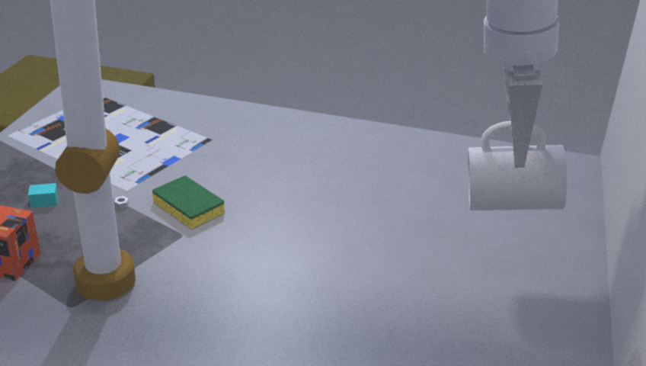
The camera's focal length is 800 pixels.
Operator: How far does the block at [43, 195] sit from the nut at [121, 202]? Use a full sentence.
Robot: The distance separating the nut at [121, 202] and the block at [43, 195] is roughly 0.12 m.
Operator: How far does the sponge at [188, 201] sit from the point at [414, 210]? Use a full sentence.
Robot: The distance separating the point at [414, 210] and the sponge at [188, 201] is roughly 0.35 m.
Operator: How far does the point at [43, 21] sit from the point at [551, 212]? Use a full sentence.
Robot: The distance separating the point at [551, 212] and the point at [43, 21] is roughly 3.71 m.
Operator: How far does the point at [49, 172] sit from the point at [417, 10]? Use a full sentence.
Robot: The distance separating the point at [417, 10] and the point at [49, 172] is roughly 3.65 m.
